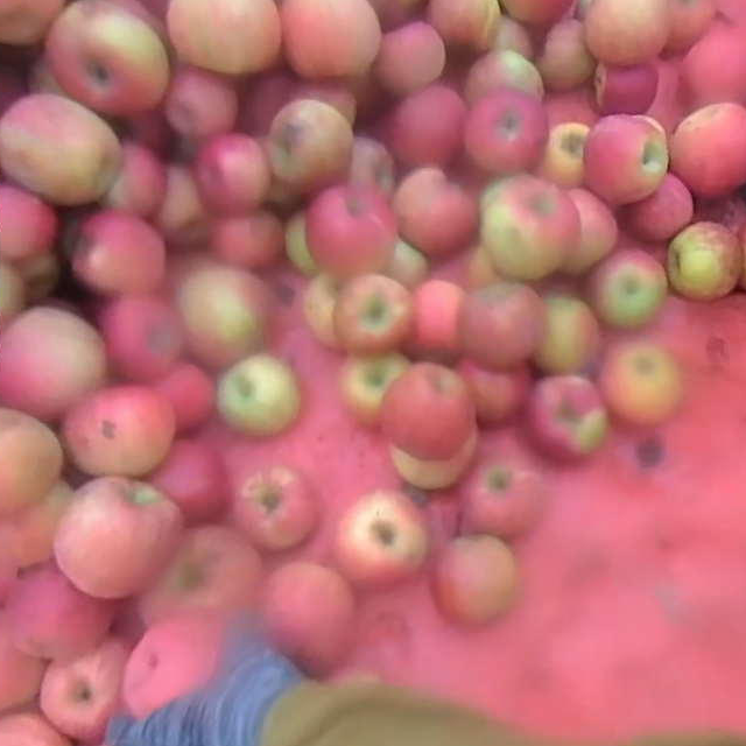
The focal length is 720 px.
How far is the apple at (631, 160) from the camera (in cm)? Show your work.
Edge pixels: (623, 114), (623, 205)
Real span ≈ 8.5 cm
Span in pixels = 205 − 114 = 91 px
Distance = focal length × real span ÷ span in pixels = 720 × 8.5 ÷ 91 = 67.3 cm
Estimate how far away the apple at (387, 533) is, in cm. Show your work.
Edge pixels: (381, 490), (381, 586)
Real span ≈ 8.1 cm
Span in pixels = 586 − 490 = 96 px
Distance = focal length × real span ÷ span in pixels = 720 × 8.1 ÷ 96 = 60.8 cm
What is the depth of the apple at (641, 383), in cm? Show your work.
Edge pixels: (642, 340), (642, 427)
Real span ≈ 7.9 cm
Span in pixels = 427 − 340 = 87 px
Distance = focal length × real span ÷ span in pixels = 720 × 7.9 ÷ 87 = 65.4 cm
